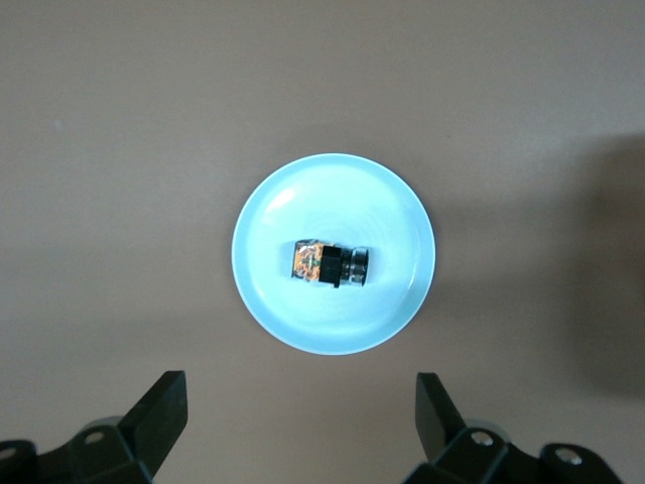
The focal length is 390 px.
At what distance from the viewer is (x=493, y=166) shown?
36.2 cm

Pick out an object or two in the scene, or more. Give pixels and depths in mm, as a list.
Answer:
- blue plate [272, 291]: 378 mm
- orange switch [330, 263]: 345 mm

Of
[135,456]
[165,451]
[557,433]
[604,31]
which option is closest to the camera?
[135,456]

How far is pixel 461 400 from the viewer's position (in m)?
0.392

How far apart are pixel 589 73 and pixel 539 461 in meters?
0.374

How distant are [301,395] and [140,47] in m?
0.369

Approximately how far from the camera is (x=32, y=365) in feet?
1.320

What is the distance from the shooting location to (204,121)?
1.200 ft

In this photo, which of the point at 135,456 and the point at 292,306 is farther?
the point at 292,306

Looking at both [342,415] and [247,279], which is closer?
[247,279]

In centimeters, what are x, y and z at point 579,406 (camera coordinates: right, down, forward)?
(25.5, 16.1, 38.9)

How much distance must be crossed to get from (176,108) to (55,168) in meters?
0.134

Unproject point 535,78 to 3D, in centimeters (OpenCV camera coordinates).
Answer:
(19.0, -15.2, 35.1)

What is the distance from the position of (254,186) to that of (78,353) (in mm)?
253

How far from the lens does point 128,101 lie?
0.366 metres

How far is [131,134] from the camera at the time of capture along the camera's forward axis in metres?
0.369

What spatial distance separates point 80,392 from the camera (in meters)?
0.405

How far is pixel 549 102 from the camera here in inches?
13.90
